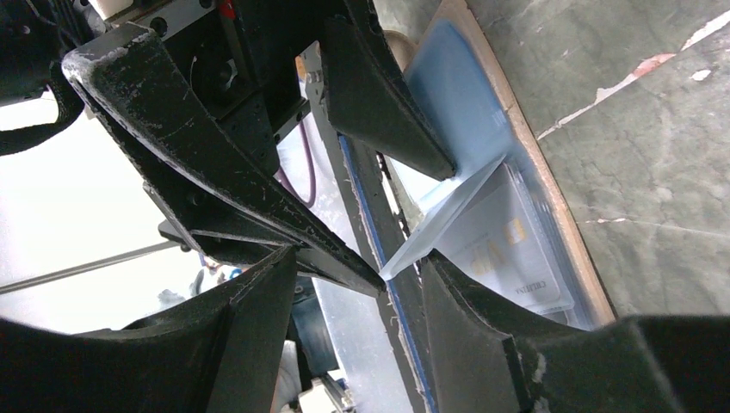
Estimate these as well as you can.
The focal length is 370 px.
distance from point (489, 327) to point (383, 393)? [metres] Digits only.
0.439
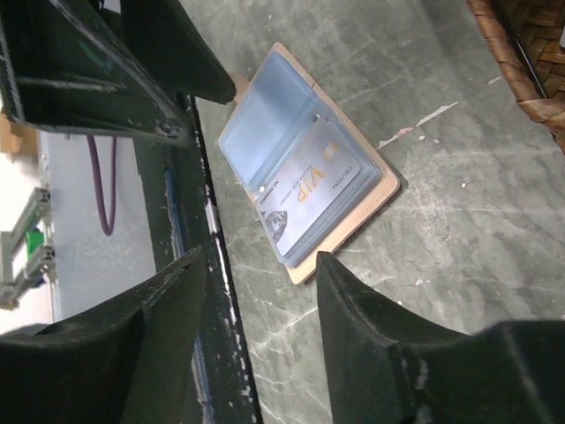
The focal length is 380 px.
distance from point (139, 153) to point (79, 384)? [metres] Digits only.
0.449
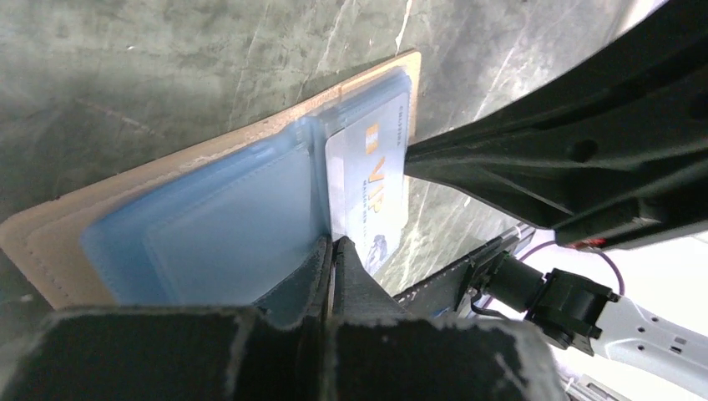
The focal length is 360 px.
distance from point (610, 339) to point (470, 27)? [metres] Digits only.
0.374
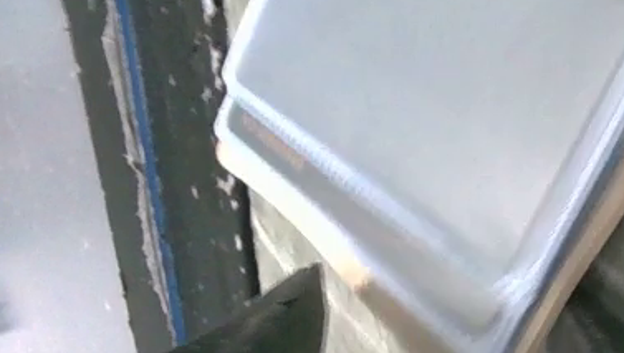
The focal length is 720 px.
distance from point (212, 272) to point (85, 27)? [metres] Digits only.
0.111
